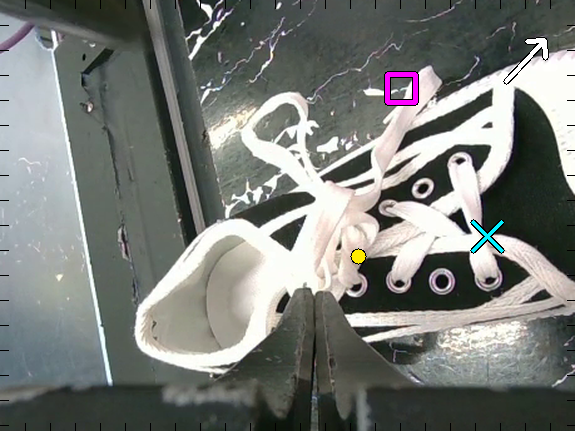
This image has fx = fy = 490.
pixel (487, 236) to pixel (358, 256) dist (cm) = 4
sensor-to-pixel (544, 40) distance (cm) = 19
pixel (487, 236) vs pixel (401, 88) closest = pixel (487, 236)
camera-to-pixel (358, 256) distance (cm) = 17
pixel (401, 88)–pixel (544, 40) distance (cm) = 7
